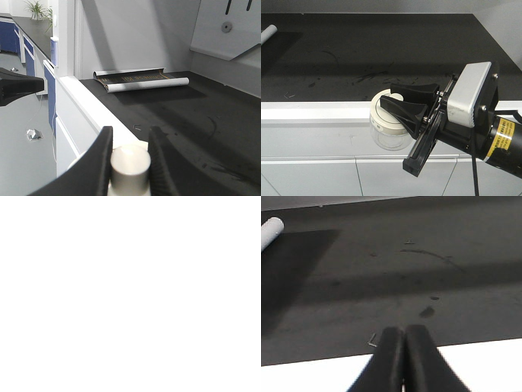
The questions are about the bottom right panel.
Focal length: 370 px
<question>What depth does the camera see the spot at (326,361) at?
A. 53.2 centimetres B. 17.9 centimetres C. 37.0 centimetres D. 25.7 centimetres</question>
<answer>C</answer>
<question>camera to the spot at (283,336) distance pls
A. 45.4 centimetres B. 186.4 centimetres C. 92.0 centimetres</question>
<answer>A</answer>
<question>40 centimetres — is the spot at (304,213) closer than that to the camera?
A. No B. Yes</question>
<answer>A</answer>
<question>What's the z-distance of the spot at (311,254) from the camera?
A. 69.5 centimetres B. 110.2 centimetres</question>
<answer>A</answer>
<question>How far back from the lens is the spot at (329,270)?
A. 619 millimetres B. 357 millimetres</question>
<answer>A</answer>
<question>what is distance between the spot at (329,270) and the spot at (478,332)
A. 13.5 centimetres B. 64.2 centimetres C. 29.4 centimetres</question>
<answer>C</answer>
